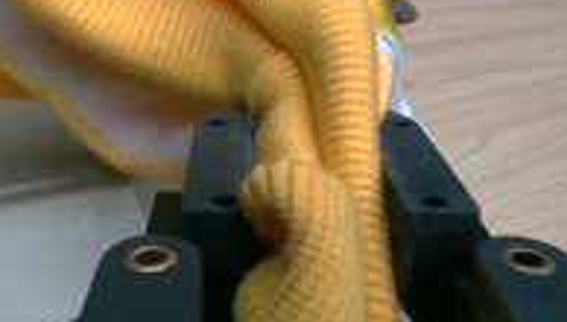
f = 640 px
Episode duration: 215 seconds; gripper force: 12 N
(1) From this vantage point, how far off is the garment @ (176, 4) (centimetres)?
Solution: The camera is 11.5 centimetres from the garment @ (176, 4).
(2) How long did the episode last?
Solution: 215 seconds
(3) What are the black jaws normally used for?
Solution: Gripping and holding objects
(4) How far away does the point at (337, 188) sit from the point where this was shot (centimetres)?
Solution: Close to 7.7 centimetres.
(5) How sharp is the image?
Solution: Somewhat soft and low resolution
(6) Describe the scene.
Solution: A yellow ribbed knit fabric is bunched up between two black gripper jaws. A pale wood-grain surface is visible on the right, and a whitish surface is on the left.
